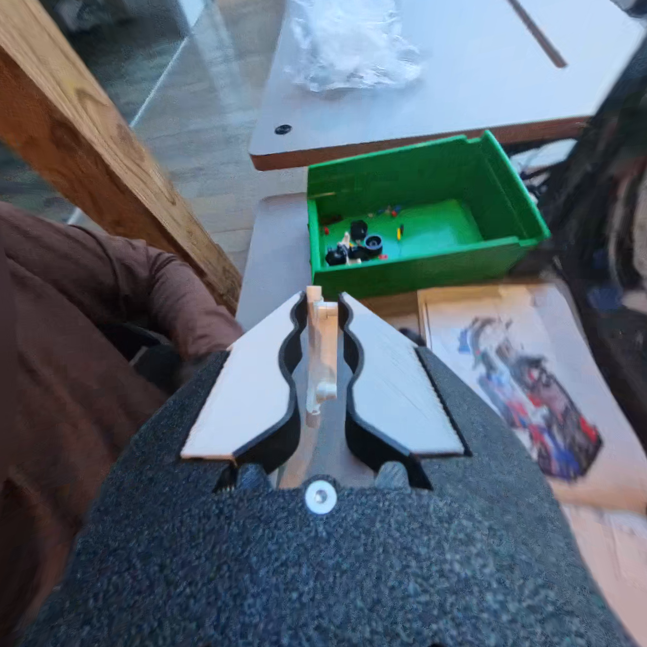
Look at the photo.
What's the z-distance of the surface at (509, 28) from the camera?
Approx. 595 mm

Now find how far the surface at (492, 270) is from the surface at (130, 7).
Approx. 5535 mm

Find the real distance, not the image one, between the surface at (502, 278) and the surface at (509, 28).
Approx. 625 mm

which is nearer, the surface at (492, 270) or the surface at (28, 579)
The surface at (28, 579)

